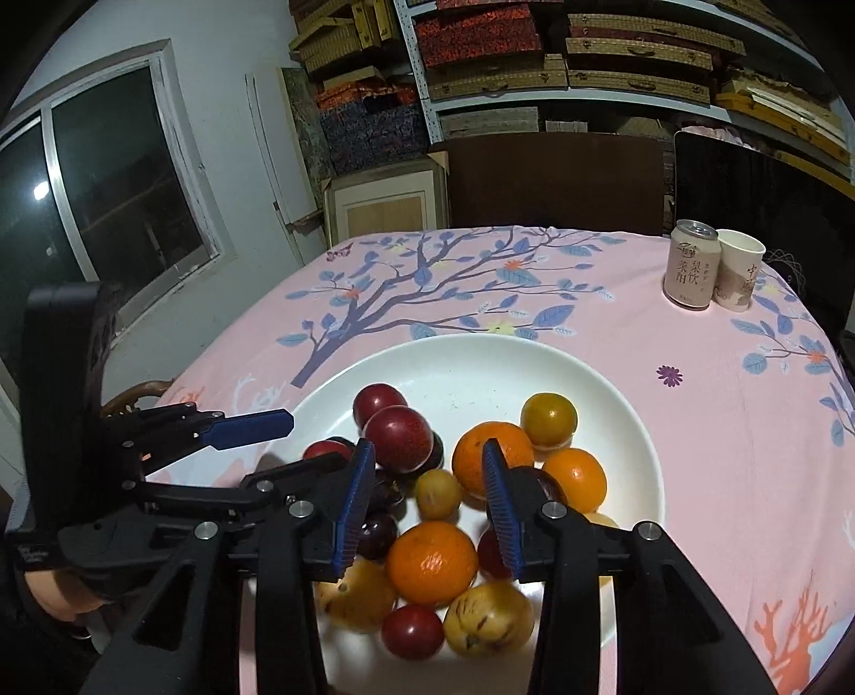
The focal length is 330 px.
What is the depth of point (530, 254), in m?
0.43
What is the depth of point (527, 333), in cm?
31.0
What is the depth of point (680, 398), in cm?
21.0
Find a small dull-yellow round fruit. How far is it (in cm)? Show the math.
Location: (438, 493)
Edges: (413, 495), (463, 495)
Size in the image = 463 - 413 = 50 px
Physical size: about 2.8 cm
Distance = focal length * physical size / size in the image = 330 * 2.8 / 50 = 18.5 cm
